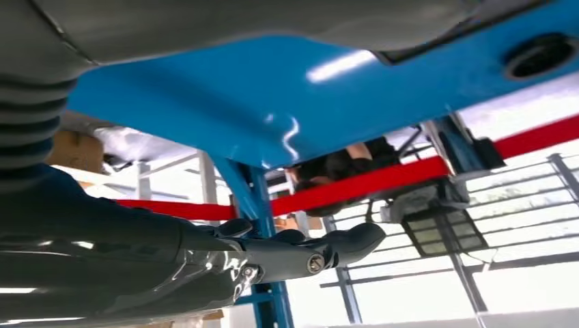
Find the depth of point (341, 195). [cm] 60.6
